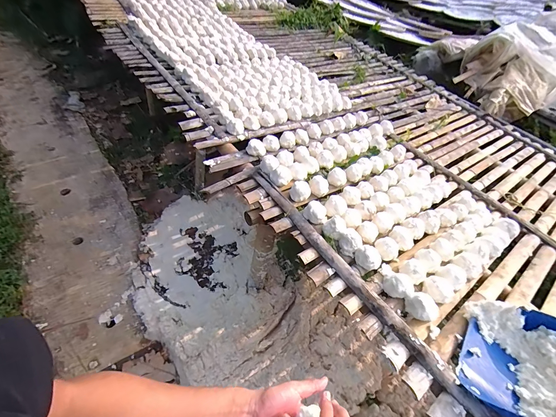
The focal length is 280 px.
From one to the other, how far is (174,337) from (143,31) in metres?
1.74

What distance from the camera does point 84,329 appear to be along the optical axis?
49.91 inches

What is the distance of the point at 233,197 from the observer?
182.0 cm

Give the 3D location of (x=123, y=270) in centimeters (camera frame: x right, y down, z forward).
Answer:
(-81.1, 32.6, 146.3)

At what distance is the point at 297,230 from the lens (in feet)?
2.87

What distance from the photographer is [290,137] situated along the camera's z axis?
1.17 metres

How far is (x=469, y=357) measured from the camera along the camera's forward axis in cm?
67.7

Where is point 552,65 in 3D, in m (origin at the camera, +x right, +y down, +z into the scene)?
(1.912, -0.994, 1.939)

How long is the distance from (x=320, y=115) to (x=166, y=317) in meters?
1.23

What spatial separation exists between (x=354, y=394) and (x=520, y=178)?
1.25 m

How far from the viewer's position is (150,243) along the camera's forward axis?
1592 millimetres

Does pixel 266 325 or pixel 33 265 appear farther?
pixel 33 265

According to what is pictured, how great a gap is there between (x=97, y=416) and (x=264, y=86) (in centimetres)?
145.0

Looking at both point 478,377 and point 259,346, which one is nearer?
point 478,377

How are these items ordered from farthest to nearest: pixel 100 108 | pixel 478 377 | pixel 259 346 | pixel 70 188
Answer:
pixel 100 108 > pixel 70 188 > pixel 259 346 > pixel 478 377

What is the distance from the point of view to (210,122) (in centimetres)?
115.8

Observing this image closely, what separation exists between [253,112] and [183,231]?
0.87 metres

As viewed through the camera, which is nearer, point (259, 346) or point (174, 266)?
point (259, 346)

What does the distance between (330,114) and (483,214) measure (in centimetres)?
81.6

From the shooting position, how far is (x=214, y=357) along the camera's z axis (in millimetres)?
1180

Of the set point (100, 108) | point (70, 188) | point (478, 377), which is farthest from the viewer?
point (100, 108)

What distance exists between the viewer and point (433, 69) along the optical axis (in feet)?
7.18

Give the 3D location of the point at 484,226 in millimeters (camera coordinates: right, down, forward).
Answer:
(744, 66, 1002)
